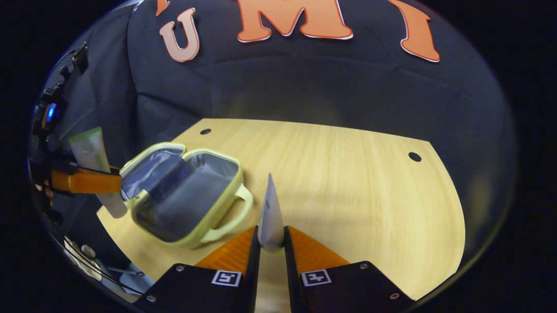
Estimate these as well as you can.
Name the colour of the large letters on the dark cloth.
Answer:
Orange
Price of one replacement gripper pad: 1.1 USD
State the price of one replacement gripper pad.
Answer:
1.1 USD
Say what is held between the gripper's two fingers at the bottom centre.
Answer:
A pale, pointed object
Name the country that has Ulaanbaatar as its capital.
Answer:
Ulaanbaatar is the capital of Mongolia.
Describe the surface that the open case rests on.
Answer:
A light wooden tabletop
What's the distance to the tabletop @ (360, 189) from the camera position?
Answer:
37.5 centimetres
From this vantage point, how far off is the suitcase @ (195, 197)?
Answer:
37.3 centimetres
